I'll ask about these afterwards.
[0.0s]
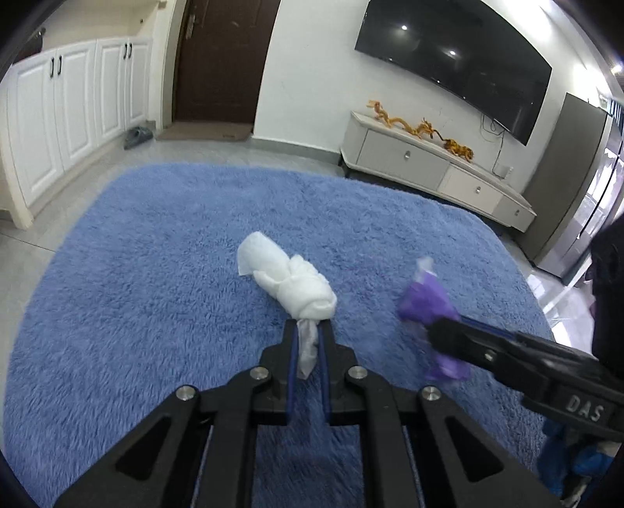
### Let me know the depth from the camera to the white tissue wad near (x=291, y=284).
about 13.0cm

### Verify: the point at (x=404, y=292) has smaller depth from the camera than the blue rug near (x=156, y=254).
no

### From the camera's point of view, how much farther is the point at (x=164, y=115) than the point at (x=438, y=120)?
about 35.7cm

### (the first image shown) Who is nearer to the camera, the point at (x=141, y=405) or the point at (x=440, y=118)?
the point at (x=141, y=405)

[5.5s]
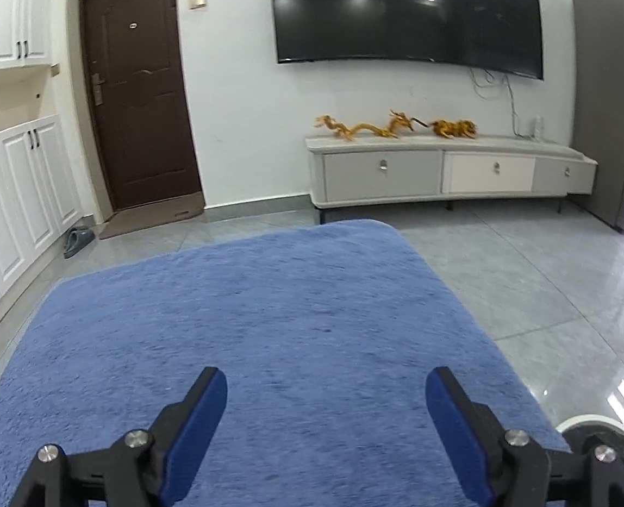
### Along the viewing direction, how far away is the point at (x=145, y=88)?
about 200.5cm

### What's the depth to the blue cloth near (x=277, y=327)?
about 32.9cm

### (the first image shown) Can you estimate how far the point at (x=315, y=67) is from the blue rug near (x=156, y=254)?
about 152.2cm

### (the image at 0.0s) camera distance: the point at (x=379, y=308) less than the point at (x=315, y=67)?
yes

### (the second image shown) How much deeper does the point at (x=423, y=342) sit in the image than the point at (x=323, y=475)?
about 10.2cm

